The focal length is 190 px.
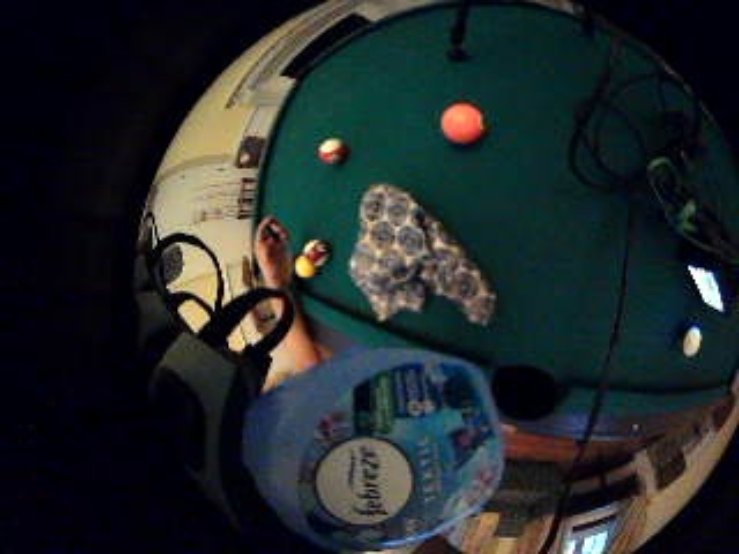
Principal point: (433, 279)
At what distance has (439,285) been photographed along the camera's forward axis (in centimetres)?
26.9

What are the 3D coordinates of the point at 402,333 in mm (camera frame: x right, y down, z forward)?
(-56, 100, 339)

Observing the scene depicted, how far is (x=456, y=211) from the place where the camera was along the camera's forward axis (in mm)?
261

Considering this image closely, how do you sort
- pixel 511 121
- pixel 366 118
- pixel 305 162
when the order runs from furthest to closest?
pixel 305 162 > pixel 366 118 > pixel 511 121

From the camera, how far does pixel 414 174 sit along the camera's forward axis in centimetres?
27.8

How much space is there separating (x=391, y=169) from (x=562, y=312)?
35.7 cm

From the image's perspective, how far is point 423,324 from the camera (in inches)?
12.68

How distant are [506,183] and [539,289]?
0.150 meters

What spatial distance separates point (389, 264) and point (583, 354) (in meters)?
0.317

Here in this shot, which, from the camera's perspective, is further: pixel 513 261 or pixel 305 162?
pixel 305 162

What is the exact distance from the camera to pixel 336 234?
38.6cm

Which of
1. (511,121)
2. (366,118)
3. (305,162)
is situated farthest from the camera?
(305,162)

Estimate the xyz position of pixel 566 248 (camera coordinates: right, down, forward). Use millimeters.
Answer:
(172, -40, 203)

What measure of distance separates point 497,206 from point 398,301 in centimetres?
21.5

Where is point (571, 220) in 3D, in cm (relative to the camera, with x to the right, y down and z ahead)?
(17.7, -7.6, 19.3)

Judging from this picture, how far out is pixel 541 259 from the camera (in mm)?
221

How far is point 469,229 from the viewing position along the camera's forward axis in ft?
0.845

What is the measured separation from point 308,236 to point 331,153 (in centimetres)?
24.4

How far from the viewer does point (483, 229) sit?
0.248 m

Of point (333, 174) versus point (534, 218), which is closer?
point (534, 218)

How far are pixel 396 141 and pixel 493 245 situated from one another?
0.835 ft

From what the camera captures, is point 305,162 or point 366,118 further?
point 305,162

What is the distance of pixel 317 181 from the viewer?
1.307 ft
